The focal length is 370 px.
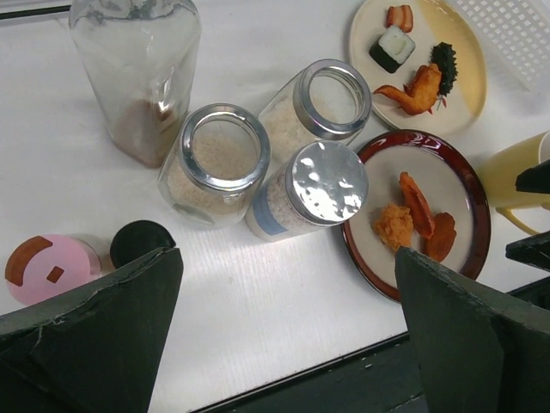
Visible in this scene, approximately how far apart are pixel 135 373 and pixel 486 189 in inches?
18.02

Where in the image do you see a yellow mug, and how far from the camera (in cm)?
(505, 175), 41.7 cm

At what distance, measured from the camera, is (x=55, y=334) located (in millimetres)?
73

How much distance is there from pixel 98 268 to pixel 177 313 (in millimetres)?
116

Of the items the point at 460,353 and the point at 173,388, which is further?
the point at 173,388

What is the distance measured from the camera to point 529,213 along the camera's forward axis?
48.7 cm

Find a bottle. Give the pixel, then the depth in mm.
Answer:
(136,77), 201 mm

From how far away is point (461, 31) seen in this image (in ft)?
1.64

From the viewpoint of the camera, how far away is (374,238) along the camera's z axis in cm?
40.9

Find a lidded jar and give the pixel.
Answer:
[311, 189]

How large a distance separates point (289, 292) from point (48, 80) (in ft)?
1.00

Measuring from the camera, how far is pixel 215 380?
35.1cm

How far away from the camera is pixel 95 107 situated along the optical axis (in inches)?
14.20

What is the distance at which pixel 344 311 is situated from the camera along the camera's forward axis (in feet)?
1.30

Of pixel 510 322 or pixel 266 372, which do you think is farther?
pixel 266 372

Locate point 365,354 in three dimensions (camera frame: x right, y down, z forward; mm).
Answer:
(99, 160, 399)

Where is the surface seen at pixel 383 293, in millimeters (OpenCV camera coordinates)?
(115, 92, 386)

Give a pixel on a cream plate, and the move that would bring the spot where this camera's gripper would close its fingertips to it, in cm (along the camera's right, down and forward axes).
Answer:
(462, 86), offset (24.7, -18.0, 33.7)

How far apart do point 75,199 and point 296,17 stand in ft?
1.03

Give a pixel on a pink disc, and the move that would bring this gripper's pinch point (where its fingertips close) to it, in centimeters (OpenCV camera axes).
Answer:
[50,269], offset (-14.3, 1.9, 8.5)

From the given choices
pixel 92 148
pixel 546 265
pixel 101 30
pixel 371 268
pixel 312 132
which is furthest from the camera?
pixel 371 268

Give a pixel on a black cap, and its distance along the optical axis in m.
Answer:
(141, 240), 0.253 m

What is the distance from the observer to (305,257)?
394mm
